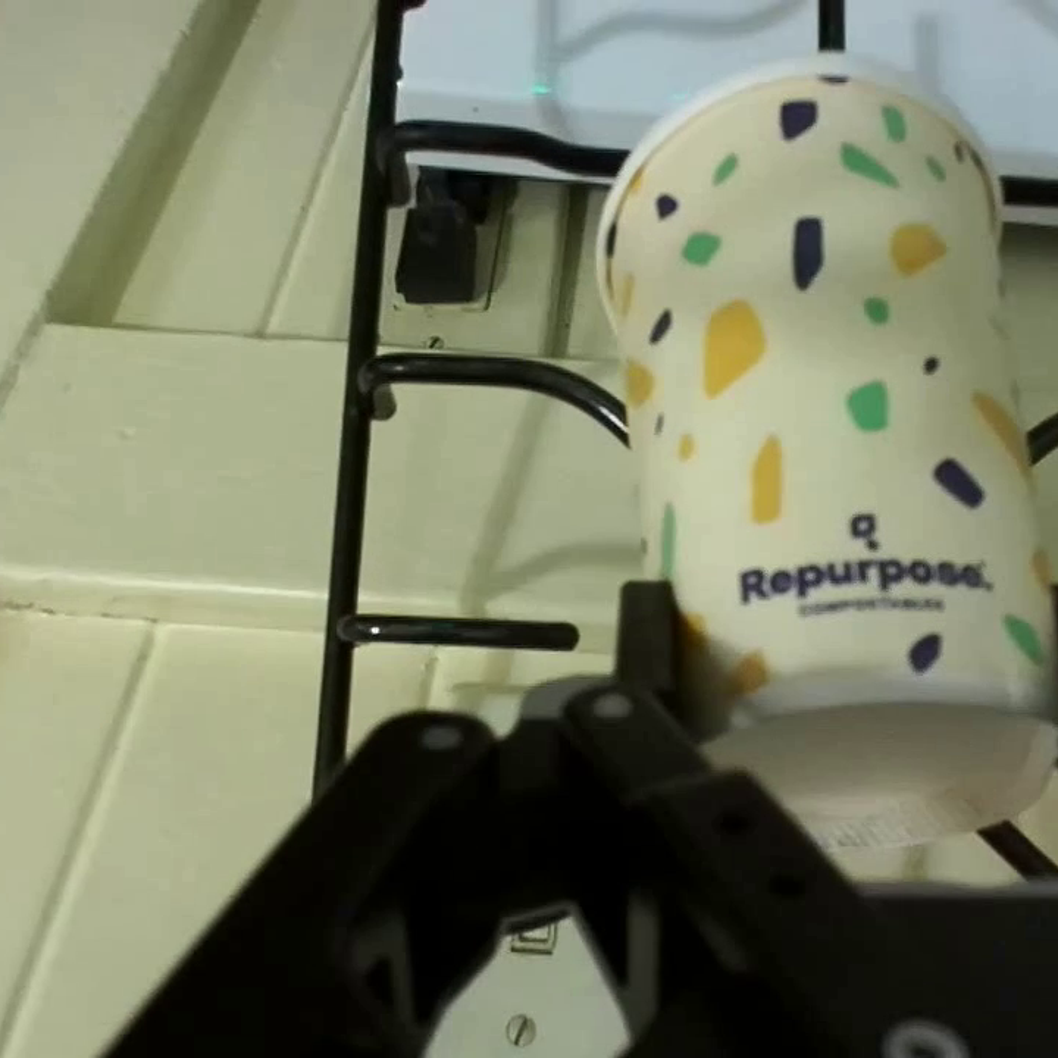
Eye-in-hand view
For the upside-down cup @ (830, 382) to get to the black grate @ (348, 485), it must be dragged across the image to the left.
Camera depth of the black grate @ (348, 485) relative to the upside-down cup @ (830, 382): farther.
